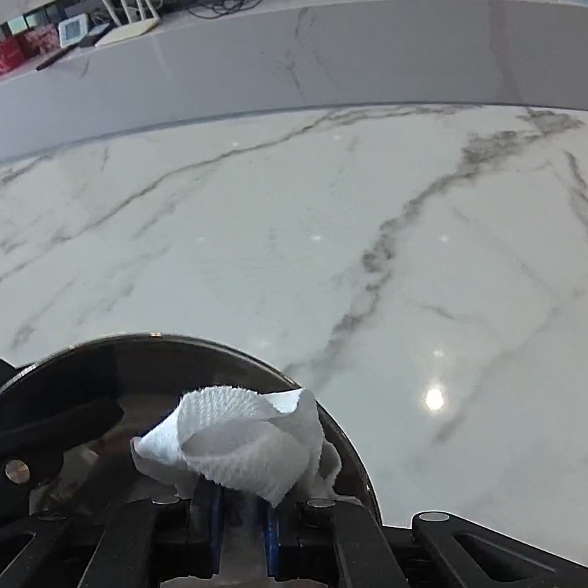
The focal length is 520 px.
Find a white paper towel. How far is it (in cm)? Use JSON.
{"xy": [247, 441], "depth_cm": 10.8}
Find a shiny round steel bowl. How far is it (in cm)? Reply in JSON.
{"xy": [143, 372], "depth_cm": 16.3}
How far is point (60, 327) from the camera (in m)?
0.331
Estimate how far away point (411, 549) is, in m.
0.084
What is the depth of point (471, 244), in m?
0.283
